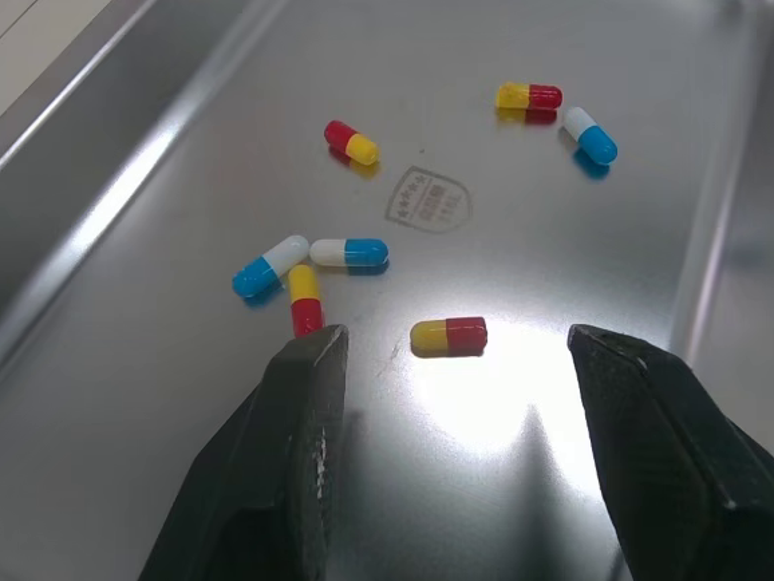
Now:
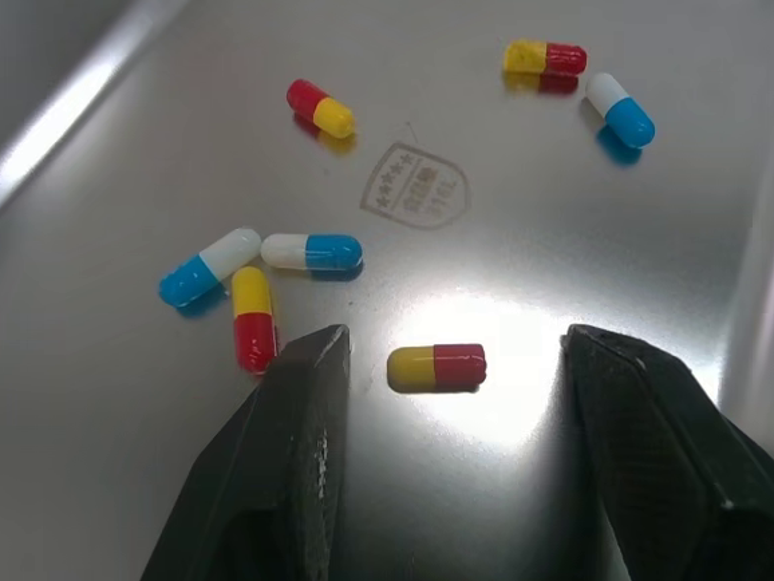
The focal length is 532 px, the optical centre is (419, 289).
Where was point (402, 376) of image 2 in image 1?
[422, 344]
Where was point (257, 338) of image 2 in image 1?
[310, 317]
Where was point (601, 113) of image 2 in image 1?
[575, 138]
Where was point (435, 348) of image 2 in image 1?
[447, 321]
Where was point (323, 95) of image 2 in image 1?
[353, 132]
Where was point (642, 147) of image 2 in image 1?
[608, 164]
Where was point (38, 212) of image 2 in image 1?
[133, 228]
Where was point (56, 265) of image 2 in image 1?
[150, 269]
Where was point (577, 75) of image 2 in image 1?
[555, 109]
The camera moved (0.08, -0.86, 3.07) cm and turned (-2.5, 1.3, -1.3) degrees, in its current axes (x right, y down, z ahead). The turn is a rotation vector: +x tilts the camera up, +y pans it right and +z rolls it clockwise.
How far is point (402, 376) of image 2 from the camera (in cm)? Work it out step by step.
Same point in image 1: (422, 344)
Lens distortion: small
With the camera's turn undone = (422, 344) rotated by (2.5, -1.3, 1.3) degrees = (409, 321)
Parallax in y = 321 - 376 = -55 px
Pixels from centre = 321 - 289 = 32 px
Depth = (focal length * move down - pixels from centre * move ahead) / parallax = (532 * (-0.86) - 32 * 3.07) / (-55) = (-457.52 - 98.24) / (-55) = -555.76 / (-55) = 10.1 cm
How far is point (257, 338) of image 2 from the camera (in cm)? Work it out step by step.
Same point in image 1: (310, 317)
Lens distortion: small
With the camera's turn undone = (310, 317) rotated by (2.5, -1.3, 1.3) degrees = (297, 291)
Parallax in y = 291 - 338 = -47 px
Pixels from centre = 291 - 289 = 2 px
Depth = (focal length * move down - pixels from centre * move ahead) / parallax = (532 * (-0.86) - 2 * 3.07) / (-47) = (-457.52 - 6.14) / (-47) = -463.66 / (-47) = 9.9 cm
